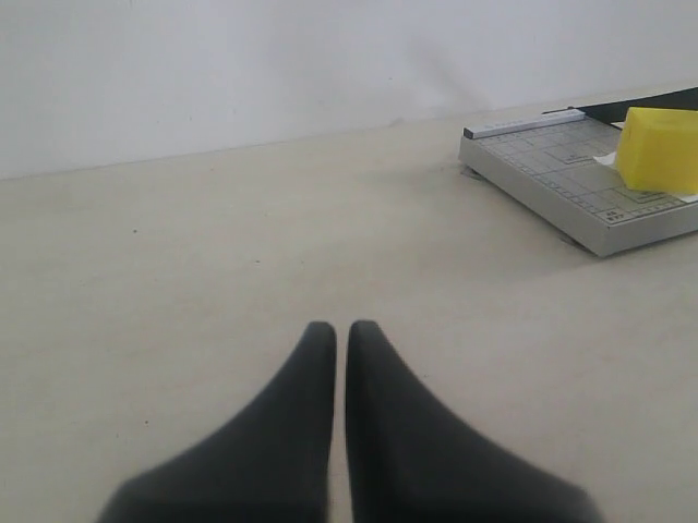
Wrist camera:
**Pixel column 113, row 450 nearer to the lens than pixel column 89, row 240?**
Yes.

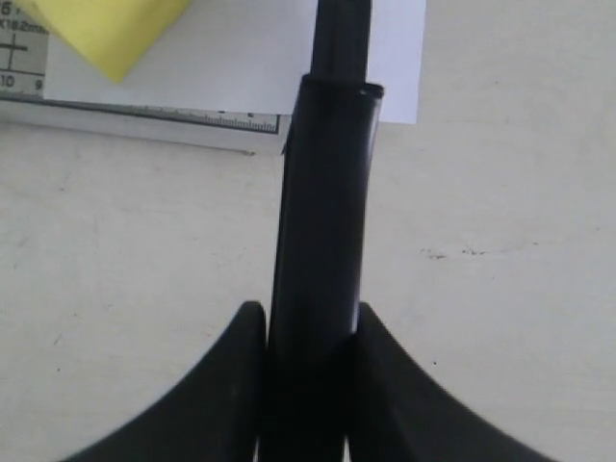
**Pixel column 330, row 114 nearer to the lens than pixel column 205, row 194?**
Yes.

